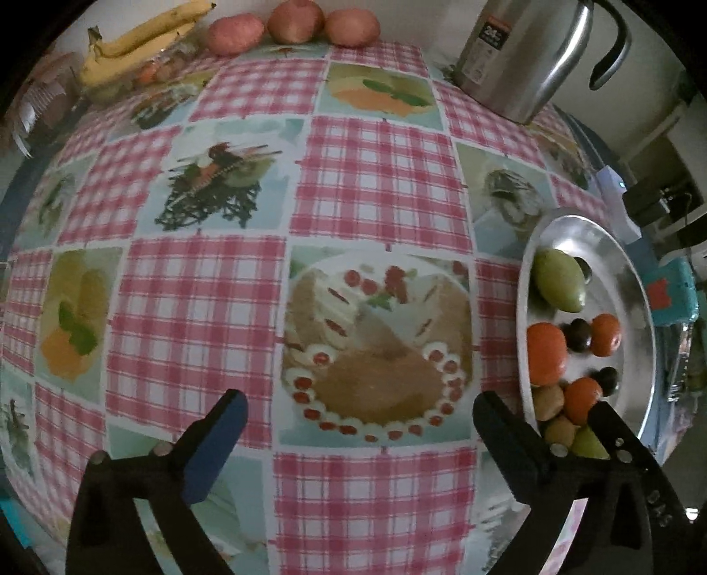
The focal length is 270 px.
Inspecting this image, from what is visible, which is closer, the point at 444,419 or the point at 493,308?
the point at 444,419

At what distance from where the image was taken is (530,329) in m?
0.144

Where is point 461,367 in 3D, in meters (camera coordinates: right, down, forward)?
(0.064, 0.035, 0.157)

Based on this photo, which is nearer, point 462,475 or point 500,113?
point 462,475

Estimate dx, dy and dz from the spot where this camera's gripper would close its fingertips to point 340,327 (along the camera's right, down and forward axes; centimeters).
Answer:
(-0.9, -2.6, 2.2)

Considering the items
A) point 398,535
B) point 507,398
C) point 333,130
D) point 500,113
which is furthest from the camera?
point 500,113

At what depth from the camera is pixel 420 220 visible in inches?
6.89

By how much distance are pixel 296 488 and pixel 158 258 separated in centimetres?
16.9

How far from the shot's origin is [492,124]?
8.69 inches

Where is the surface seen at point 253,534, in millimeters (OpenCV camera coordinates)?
(-63, 134, 113)

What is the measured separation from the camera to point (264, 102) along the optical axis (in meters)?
0.184

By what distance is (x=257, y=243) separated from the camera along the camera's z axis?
0.155 metres

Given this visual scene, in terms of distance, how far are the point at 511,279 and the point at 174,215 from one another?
0.815 ft

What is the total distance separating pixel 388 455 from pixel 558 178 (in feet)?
1.074

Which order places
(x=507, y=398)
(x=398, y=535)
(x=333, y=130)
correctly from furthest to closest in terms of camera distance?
(x=333, y=130) → (x=507, y=398) → (x=398, y=535)

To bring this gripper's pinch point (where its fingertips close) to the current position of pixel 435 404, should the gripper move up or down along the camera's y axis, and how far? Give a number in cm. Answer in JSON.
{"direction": "down", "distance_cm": 2.0}

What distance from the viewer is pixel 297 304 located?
5.96 inches

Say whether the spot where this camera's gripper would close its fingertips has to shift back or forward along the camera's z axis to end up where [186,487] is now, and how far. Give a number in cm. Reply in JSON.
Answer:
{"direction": "back", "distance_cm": 7.8}

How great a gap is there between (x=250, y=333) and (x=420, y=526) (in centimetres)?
15.8

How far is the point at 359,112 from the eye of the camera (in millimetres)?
193

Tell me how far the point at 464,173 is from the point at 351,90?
0.138 metres

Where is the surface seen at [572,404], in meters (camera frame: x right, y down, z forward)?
(0.156, 0.067, 0.143)

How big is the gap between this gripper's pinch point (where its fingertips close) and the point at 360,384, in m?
0.017

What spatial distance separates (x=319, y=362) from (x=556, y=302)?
169 millimetres

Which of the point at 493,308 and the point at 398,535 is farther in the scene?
the point at 493,308

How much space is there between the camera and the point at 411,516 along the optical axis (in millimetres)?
129

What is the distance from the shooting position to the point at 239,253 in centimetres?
15.3
